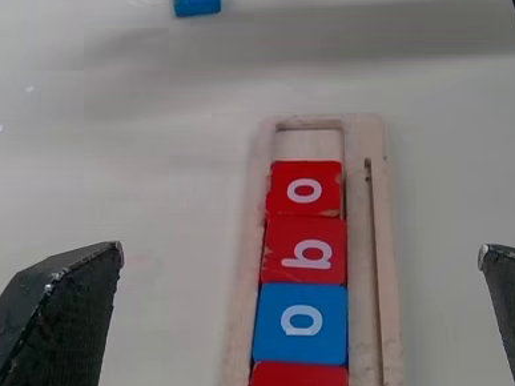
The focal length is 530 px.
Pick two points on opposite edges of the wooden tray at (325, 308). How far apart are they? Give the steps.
Physical size ≈ 5.7 cm
Opposite edges: (230, 308), (398, 308)
Size in pixels = 398 - 230 = 168 px
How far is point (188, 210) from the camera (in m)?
0.217
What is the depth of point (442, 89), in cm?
25.8
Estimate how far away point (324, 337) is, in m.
0.169
